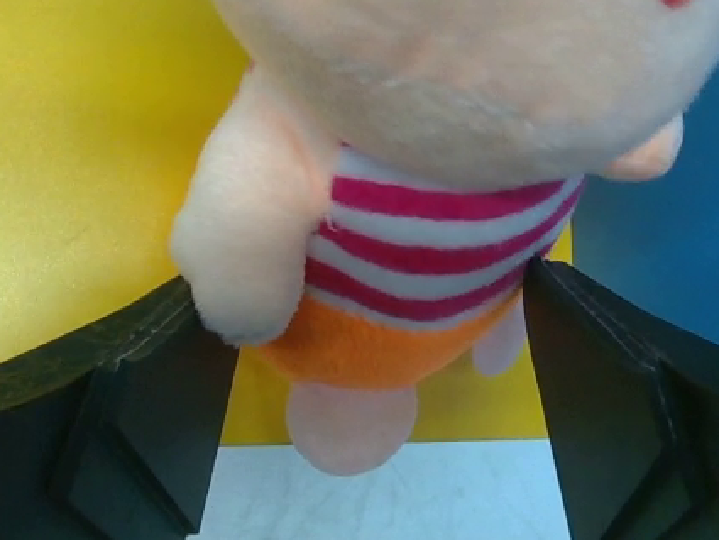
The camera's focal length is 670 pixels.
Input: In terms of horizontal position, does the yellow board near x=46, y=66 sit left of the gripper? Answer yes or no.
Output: Yes
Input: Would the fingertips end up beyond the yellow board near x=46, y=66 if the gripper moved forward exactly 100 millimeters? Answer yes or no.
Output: Yes
